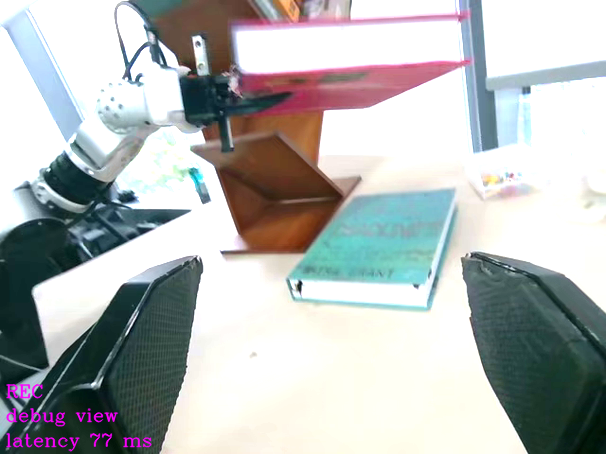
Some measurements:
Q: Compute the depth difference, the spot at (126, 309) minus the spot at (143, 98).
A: -0.303 m
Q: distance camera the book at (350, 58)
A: 0.308 m
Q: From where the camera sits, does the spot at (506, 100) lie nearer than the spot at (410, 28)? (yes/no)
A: No
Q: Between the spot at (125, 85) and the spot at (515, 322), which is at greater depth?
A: The spot at (125, 85)
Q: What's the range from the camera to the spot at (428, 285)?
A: 0.377 m
